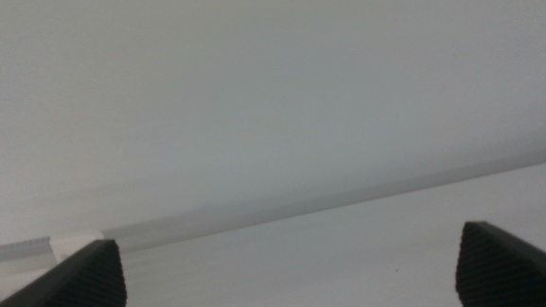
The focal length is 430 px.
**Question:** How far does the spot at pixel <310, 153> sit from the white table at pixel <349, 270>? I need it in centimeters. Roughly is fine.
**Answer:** 19 cm

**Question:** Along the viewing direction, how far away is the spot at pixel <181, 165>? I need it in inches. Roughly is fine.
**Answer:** 25 in

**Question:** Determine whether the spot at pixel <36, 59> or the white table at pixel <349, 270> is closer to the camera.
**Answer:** The spot at pixel <36, 59>

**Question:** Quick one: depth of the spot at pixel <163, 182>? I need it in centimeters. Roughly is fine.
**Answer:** 64 cm

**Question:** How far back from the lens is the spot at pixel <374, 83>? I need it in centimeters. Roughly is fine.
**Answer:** 63 cm

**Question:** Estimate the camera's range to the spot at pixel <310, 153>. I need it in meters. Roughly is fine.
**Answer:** 0.67 m

